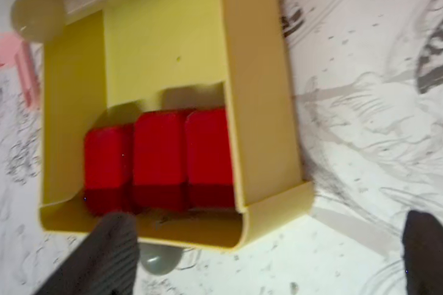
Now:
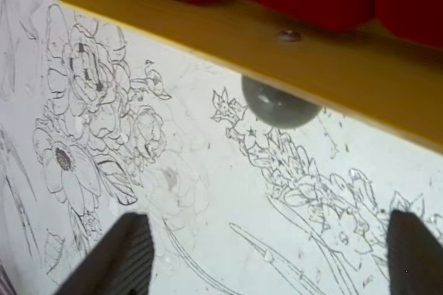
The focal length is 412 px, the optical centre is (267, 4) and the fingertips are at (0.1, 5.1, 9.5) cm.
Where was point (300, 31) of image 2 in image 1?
[166, 217]
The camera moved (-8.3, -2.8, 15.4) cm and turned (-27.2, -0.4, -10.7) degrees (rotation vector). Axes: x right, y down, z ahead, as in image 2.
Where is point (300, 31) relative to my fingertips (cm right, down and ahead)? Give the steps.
In image 1: (166, 217)
Lens distortion: small
Without the rotation = (166, 217) rotated by (27.2, 0.4, 10.7) degrees = (163, -13)
Disparity in x = 163 − 300 = -137 px
Pixels from centre = 163 − 267 = -104 px
Depth = (focal length × move right − pixels from centre × move ahead) / disparity = (412 × (-8.3) − (-104) × 15.4) / (-137) = (-3419.6 − (-1601.6)) / (-137) = -1818 / (-137) = 13.3 cm
Right of the camera = (x − centre x) × depth / focal length = (300 − 267) × 13.3 / 412 = 1.1 cm
Down from the camera = (y − centre y) × depth / focal length = (31 − 4) × 13.3 / 412 = 0.9 cm
From the fingertips = (right, down, depth) − fingertips = (1.1, 0.9, 13.3) − (0.1, 5.1, 9.5) = (1.0, -4.2, 3.8) cm
Would closing now pinch that exact spot? no
